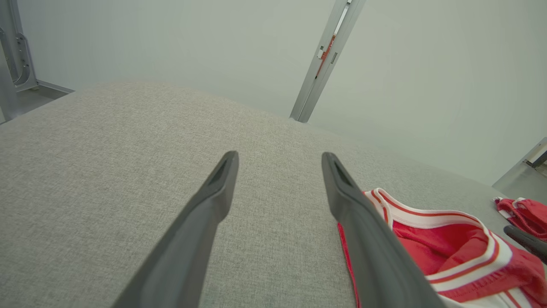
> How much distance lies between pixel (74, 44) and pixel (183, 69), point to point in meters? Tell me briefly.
0.378 meters
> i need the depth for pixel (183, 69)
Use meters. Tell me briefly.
Maybe 0.709 meters.
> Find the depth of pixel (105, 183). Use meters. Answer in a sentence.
The camera is 0.197 meters from pixel (105, 183).
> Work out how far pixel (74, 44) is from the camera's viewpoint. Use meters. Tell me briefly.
0.672 meters.
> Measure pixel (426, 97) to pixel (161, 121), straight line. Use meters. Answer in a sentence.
That's roughly 0.834 meters.
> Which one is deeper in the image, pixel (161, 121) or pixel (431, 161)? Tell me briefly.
Probably pixel (431, 161).
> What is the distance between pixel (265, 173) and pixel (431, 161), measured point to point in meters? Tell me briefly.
About 0.904 meters.
